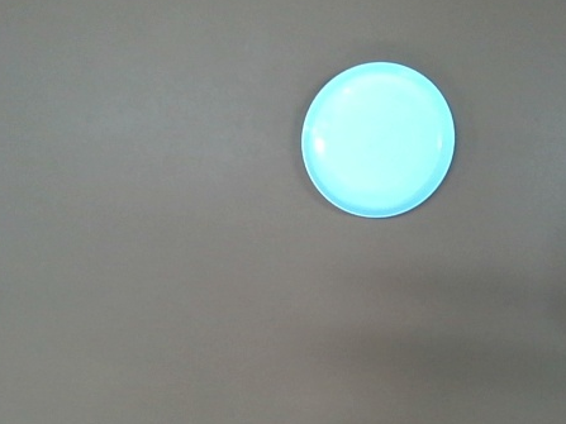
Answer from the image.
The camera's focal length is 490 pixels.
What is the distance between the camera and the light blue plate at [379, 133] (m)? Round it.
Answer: Approximately 0.61 m
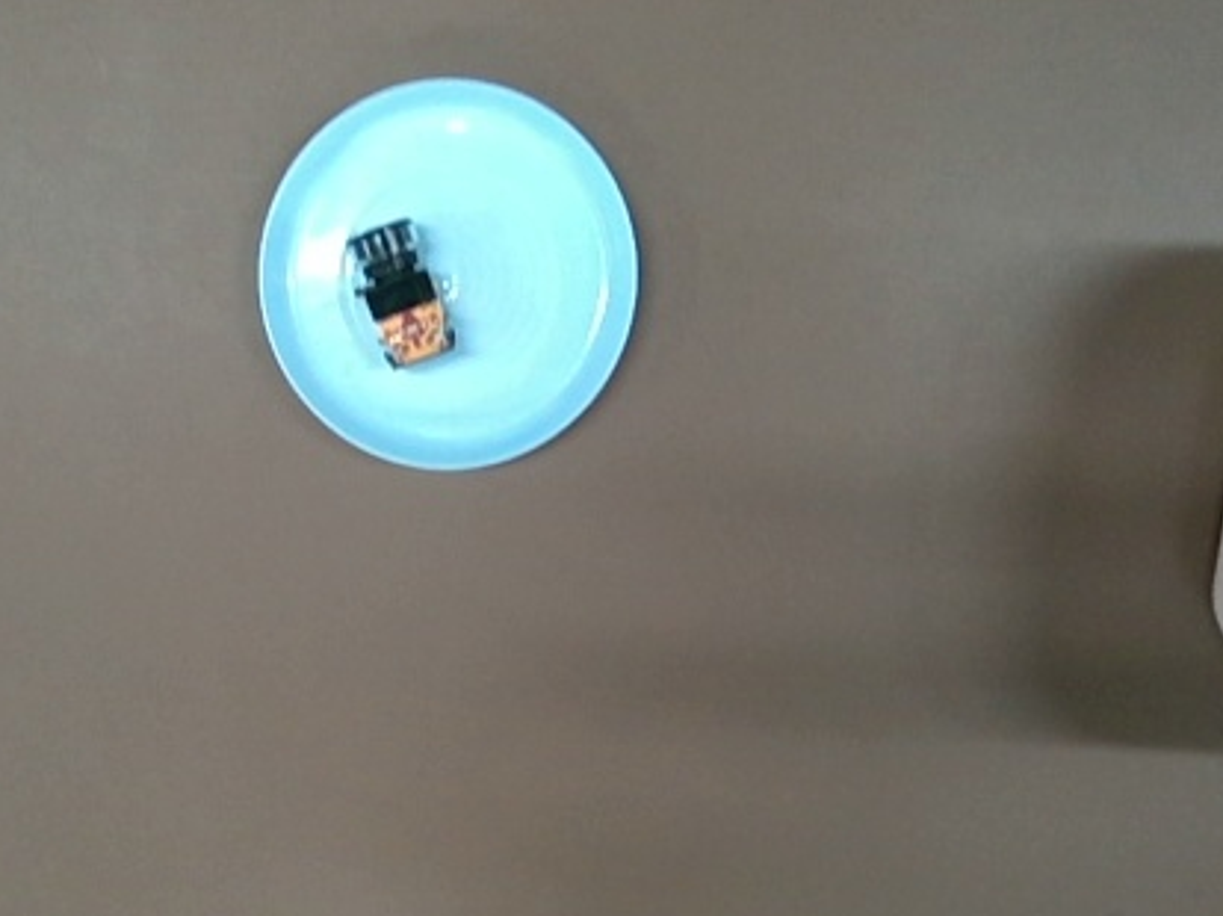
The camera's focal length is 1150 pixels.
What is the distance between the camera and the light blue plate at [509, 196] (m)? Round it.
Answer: Approximately 0.56 m
